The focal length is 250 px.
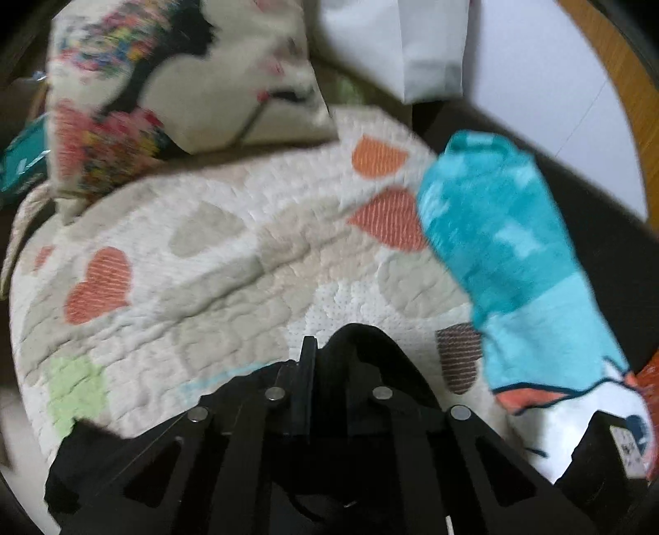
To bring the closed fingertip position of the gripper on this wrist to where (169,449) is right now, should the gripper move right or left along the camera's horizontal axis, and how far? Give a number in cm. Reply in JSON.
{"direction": "left", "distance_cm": 4.3}

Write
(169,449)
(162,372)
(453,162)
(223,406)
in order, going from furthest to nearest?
1. (453,162)
2. (162,372)
3. (223,406)
4. (169,449)

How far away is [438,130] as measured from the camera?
1.231ft

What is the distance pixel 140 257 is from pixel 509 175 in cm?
40.1

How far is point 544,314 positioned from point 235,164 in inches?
14.38

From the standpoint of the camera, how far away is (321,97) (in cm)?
27.8

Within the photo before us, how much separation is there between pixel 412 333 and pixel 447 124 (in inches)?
14.72

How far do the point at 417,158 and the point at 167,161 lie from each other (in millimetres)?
344

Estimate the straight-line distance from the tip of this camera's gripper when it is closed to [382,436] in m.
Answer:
0.074

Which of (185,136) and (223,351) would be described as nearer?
(223,351)

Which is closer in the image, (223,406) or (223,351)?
(223,406)

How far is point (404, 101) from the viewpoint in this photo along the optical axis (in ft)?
1.079

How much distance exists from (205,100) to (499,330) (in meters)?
0.376

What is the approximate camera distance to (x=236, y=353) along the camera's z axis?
18.6 cm

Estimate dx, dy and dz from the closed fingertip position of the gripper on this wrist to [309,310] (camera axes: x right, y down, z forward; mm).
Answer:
(-16, -6, 84)

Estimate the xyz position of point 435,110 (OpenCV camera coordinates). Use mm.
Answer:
(196, -305, 359)

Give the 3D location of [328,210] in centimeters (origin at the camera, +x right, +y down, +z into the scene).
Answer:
(-0.1, -6.7, 25.2)

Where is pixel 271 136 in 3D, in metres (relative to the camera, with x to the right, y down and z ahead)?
(-0.070, -0.170, 0.268)

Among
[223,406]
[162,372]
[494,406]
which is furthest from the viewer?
[494,406]

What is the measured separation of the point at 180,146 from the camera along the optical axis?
0.719ft

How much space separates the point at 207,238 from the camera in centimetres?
21.4

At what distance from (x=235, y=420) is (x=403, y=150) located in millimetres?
391

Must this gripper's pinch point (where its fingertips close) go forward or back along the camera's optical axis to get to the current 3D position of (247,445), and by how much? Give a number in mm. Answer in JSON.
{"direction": "back", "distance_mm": 79}

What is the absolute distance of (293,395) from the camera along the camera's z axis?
76 mm

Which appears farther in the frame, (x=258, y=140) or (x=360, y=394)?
(x=258, y=140)

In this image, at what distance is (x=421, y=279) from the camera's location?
0.819ft

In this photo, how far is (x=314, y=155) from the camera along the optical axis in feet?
0.964
